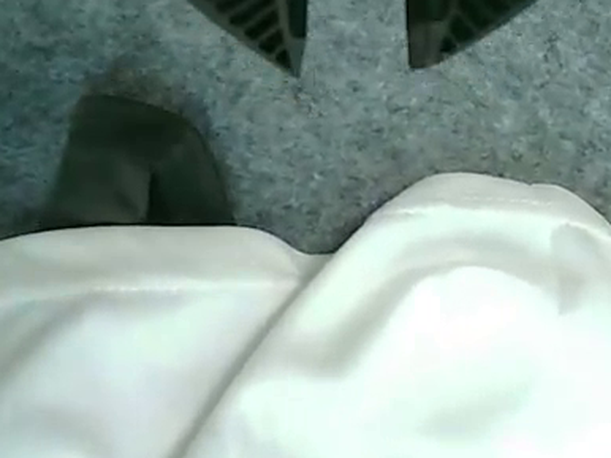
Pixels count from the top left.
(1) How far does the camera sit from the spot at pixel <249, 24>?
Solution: 11.4 cm
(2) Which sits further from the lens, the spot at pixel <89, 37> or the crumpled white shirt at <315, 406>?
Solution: the spot at pixel <89, 37>
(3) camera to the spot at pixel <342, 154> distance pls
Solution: 20.5 cm
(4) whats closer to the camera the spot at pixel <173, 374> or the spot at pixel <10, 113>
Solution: the spot at pixel <173, 374>
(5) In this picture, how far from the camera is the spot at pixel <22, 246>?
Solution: 18.9 cm
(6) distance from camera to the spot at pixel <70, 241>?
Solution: 18.8 cm
